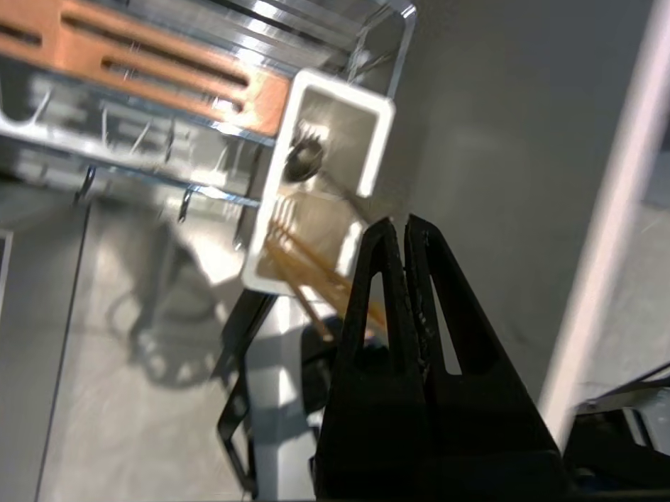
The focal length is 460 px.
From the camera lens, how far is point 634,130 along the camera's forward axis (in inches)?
6.81

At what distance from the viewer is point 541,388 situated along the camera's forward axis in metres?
0.188

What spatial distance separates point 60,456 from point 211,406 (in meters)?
0.283

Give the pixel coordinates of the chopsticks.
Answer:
(312, 269)

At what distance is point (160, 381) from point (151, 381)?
0.016 meters

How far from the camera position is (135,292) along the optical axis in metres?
0.884

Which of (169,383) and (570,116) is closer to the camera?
(570,116)

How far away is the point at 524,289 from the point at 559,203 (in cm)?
4.2

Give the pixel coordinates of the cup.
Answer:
[379,109]

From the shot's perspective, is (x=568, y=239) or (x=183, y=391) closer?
(x=568, y=239)

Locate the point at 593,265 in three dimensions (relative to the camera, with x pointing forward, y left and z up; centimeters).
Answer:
(17.9, -10.5, -0.6)

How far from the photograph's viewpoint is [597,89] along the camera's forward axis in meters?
0.193

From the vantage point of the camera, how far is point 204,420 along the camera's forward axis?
973 mm

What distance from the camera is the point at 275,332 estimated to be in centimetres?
73.1

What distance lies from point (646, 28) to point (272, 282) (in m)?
0.276

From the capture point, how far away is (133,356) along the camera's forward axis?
90.7 centimetres

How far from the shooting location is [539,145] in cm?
21.9

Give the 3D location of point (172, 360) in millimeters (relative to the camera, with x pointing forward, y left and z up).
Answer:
(931, 320, -218)

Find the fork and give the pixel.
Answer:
[282, 216]

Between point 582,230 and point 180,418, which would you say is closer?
point 582,230
